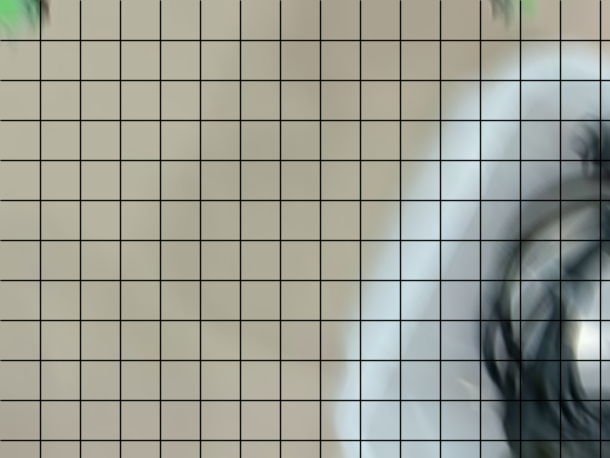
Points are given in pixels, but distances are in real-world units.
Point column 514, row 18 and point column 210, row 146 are 7.0 in apart.
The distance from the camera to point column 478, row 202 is 16.4 in.
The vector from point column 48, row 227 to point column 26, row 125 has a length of 2.2 in.
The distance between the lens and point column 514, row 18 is 15.8 in.
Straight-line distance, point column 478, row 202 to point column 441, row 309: 2.5 in.
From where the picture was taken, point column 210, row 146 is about 15.7 in away.
